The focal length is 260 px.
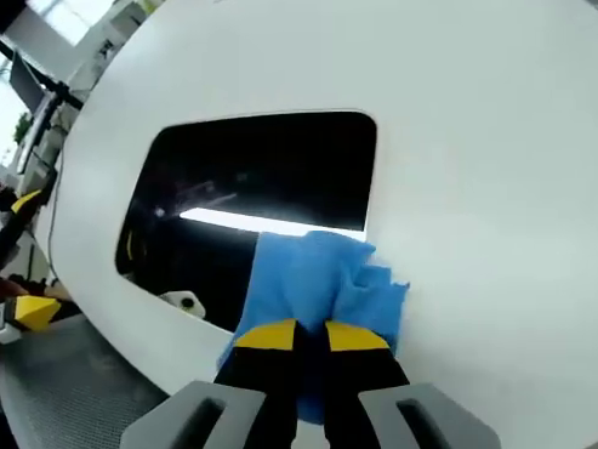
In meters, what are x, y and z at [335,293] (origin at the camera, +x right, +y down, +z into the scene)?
(0.016, 0.031, 0.112)

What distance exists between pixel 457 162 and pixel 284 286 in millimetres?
128

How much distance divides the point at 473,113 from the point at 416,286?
126 millimetres

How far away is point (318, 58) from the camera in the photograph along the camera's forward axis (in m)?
0.196

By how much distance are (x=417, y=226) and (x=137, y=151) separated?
0.993 feet

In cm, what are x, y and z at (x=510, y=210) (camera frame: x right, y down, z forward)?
(12.8, -0.6, 11.6)

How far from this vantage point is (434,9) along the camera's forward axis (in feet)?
0.561

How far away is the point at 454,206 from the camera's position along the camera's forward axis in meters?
0.130

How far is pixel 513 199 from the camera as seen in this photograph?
0.116 metres

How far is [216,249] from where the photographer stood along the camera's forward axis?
0.558 feet

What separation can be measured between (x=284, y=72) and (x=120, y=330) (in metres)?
0.297

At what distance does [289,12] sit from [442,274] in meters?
0.327

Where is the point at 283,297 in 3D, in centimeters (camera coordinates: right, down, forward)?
(-0.8, 3.6, 12.1)

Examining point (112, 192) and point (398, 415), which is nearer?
point (398, 415)

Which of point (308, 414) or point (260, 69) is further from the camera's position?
point (260, 69)

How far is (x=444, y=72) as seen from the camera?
0.152m

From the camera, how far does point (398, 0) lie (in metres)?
0.190

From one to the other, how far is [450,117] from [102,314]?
374 mm

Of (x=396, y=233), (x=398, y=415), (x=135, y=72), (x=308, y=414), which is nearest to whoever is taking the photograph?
(x=398, y=415)

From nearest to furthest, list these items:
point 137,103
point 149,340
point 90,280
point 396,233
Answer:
1. point 396,233
2. point 149,340
3. point 90,280
4. point 137,103

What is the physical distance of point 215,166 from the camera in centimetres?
19.1

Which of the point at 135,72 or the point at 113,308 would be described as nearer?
the point at 113,308

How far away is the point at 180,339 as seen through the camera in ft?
0.552
